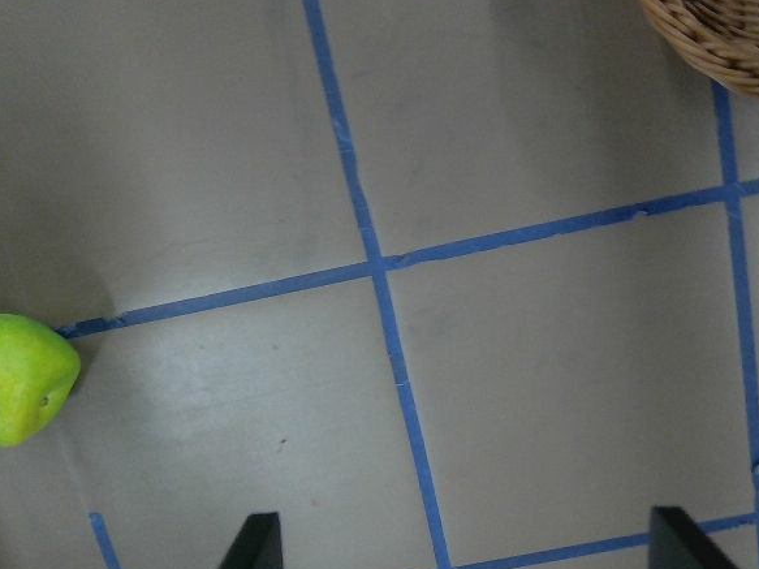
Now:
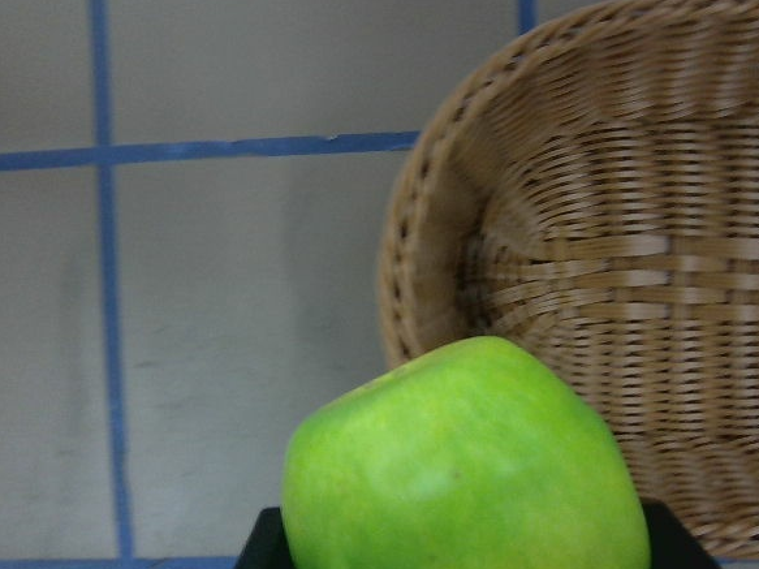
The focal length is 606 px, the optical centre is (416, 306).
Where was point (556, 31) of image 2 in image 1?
out of view
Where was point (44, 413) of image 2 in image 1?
[273, 140]
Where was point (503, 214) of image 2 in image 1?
out of view
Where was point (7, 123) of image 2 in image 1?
out of view
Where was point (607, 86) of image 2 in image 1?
out of view
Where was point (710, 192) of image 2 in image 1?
out of view
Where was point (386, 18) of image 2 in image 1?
out of view
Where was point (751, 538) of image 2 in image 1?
out of view
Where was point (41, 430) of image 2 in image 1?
[272, 157]
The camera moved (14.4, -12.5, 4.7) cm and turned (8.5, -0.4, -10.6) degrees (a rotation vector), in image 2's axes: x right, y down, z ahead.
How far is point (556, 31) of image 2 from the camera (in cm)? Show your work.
In image 1: out of view, so can't triangulate
Depth ~ 26.3 cm
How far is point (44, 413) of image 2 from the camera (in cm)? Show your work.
In image 1: (273, 140)
Lens distortion: small
Corrected for the turn = (273, 140) rotated by (-8.5, 0.4, 10.6) degrees = (306, 211)
Parallax in x = 306 - 44 = 262 px
Pixels from centre = 306 - 416 = -110 px
Depth = (focal length * move right - pixels from centre * move ahead) / parallax = (606 * 14.4 - (-110) * 4.7) / 262 = (8726.4 - (-517)) / 262 = 9243.4 / 262 = 35.3 cm
